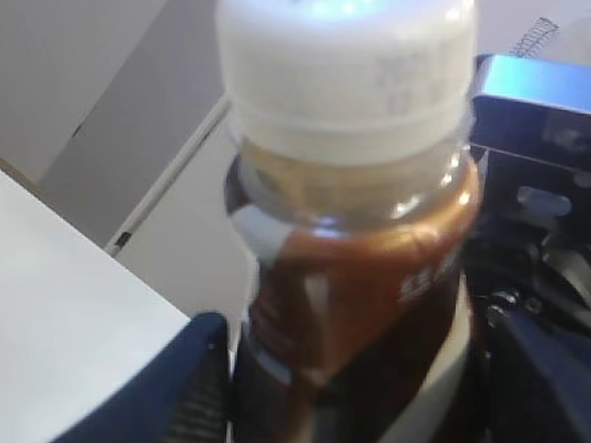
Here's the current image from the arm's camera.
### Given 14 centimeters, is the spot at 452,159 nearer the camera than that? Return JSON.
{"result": true}

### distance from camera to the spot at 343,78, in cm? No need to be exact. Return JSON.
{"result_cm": 8}

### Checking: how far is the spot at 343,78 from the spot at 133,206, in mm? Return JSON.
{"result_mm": 1687}

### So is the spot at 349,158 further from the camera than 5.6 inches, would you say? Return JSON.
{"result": false}

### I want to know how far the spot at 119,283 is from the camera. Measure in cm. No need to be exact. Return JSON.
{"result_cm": 74}

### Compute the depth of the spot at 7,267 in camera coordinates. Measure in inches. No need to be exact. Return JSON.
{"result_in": 26}

